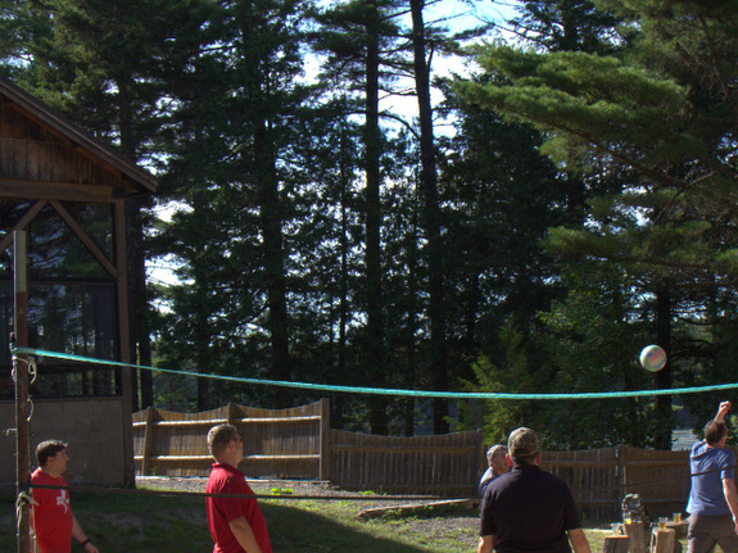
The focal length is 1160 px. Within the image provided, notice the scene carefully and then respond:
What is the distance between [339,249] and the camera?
3694 cm

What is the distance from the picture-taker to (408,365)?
117 ft

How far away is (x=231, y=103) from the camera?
34126 millimetres

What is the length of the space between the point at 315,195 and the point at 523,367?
12702 millimetres

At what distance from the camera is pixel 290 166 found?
36.2 metres

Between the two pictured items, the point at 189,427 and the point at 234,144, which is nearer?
the point at 189,427

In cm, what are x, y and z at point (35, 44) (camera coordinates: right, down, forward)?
(-951, -661, 3378)

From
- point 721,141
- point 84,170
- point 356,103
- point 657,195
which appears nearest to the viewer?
point 84,170

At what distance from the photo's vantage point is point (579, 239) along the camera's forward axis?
23347mm

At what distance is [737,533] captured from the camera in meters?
9.95

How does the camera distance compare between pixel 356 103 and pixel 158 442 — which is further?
pixel 356 103

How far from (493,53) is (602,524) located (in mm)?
10838

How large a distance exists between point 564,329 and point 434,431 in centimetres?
989

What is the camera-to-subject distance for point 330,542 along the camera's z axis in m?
14.7

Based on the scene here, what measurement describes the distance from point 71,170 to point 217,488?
34.8ft

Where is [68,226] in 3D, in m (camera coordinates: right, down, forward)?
(-4.37, -0.72, 17.14)

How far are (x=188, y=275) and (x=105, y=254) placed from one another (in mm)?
18376

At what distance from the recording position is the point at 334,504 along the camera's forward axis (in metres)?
17.8

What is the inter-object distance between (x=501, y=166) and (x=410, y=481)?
50.4 ft

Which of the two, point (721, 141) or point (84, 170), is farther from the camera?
point (721, 141)

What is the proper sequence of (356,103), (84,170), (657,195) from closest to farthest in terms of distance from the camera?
(84,170) < (657,195) < (356,103)

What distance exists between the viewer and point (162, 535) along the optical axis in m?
13.7

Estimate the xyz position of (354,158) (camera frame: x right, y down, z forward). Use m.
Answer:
(-0.43, -3.66, 36.38)
